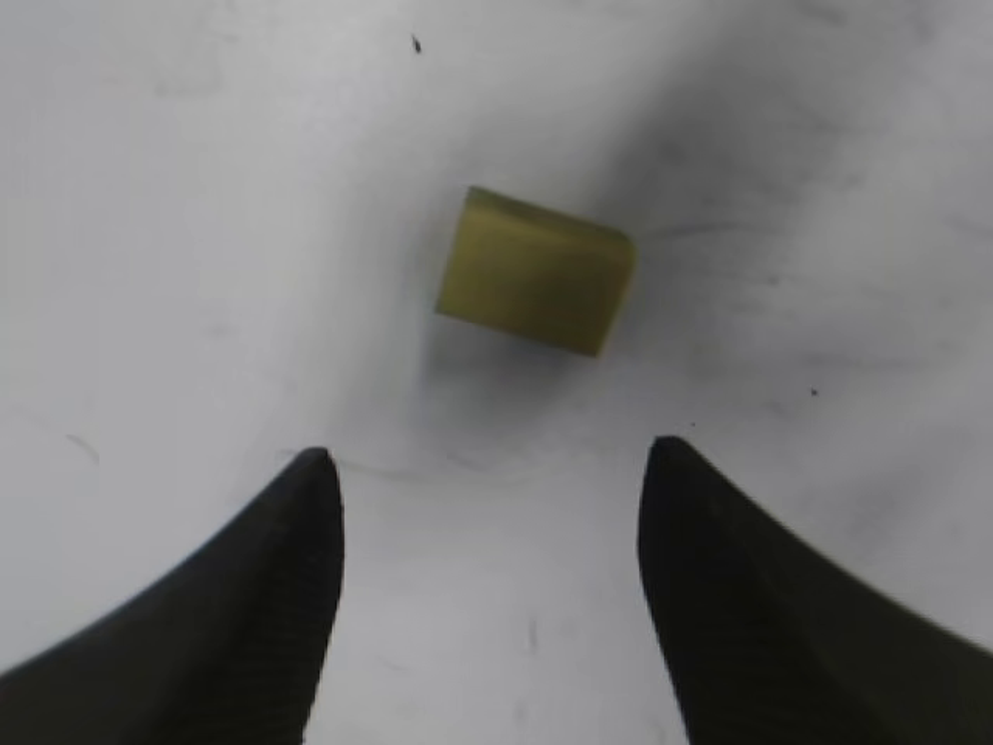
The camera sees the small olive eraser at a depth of 13 centimetres.
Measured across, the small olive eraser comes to 3 centimetres.
